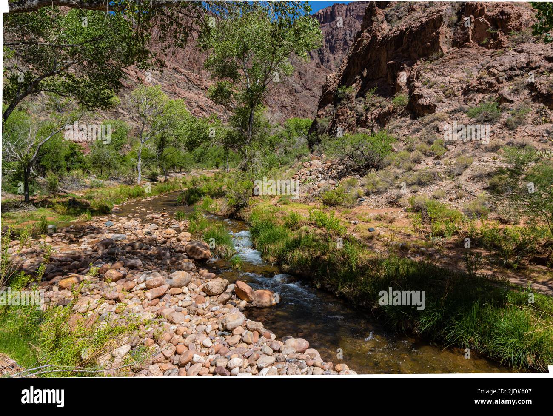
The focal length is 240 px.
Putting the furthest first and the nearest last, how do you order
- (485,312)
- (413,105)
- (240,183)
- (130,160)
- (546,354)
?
(130,160) > (413,105) > (240,183) > (485,312) > (546,354)

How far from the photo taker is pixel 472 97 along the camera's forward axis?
18.2 meters

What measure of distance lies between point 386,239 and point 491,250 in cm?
260

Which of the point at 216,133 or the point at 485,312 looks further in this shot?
the point at 216,133

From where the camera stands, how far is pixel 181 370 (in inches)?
123

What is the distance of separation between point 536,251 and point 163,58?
10963 millimetres

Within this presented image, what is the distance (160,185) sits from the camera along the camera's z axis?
21.2 m

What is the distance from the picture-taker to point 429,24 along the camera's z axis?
24.0 m

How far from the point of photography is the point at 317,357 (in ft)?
11.9

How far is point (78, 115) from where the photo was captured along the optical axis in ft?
41.7

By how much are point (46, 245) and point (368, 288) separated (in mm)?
7950

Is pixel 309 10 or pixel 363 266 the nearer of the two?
pixel 309 10

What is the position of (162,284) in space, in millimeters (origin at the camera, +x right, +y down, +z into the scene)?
(-2474, 1670, 5277)

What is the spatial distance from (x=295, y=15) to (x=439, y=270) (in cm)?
604

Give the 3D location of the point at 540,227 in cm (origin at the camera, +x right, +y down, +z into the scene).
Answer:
(657, 49, 603)

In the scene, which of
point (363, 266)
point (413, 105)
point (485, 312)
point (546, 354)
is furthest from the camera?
point (413, 105)

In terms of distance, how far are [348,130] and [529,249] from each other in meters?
25.1

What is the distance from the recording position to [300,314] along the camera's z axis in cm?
513

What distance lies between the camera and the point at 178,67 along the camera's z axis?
240 ft

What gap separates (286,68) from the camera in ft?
49.8

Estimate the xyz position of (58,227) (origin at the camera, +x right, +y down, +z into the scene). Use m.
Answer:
(-8.12, 0.74, 9.06)

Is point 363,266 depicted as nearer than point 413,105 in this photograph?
Yes

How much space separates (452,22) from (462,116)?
1342 cm
